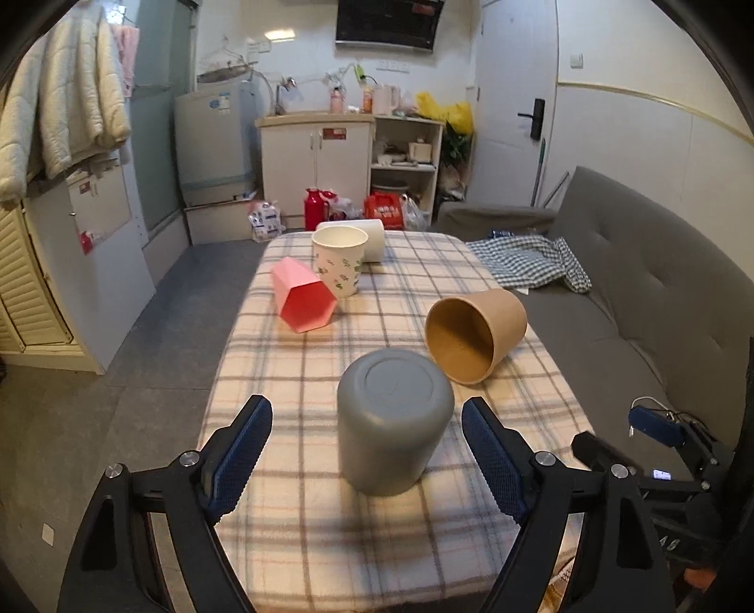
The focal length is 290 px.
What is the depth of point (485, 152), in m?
1.65
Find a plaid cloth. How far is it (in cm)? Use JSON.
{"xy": [292, 533], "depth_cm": 16.4}
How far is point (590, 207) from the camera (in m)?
0.81
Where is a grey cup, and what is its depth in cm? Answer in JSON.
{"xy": [394, 422], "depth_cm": 14.0}
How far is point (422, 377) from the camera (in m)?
0.16
